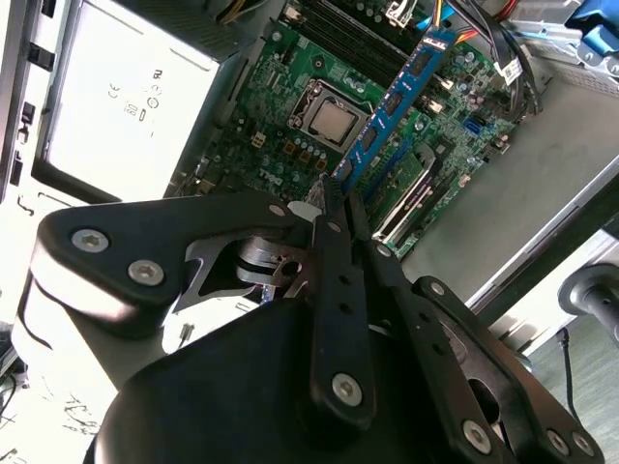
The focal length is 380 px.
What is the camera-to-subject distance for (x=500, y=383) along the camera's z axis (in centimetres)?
9.5

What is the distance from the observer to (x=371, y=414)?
0.064 meters

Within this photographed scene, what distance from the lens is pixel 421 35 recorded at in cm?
31.3

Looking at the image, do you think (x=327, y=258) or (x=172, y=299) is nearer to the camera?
(x=172, y=299)

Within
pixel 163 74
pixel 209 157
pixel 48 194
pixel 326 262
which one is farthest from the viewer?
pixel 209 157

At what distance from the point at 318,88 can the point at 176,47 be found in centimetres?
16.7

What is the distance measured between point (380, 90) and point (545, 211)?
17.5 cm

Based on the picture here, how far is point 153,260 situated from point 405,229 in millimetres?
377

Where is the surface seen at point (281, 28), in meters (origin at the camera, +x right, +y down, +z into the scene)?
(-0.023, -0.175, 0.332)

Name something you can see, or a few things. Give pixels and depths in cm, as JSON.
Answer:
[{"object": "ram", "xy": [393, 101], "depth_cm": 15.9}, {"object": "motherboard", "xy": [289, 145], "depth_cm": 37.9}]

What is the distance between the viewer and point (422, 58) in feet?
0.496

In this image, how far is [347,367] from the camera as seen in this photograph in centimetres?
7.1

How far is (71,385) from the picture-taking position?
0.255ft

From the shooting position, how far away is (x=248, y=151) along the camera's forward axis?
1.275 feet

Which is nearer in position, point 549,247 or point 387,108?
point 387,108

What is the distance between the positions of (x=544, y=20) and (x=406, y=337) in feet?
0.819

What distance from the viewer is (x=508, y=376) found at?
9.5 cm

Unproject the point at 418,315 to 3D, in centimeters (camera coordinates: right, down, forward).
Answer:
(2.8, 2.2, 9.6)
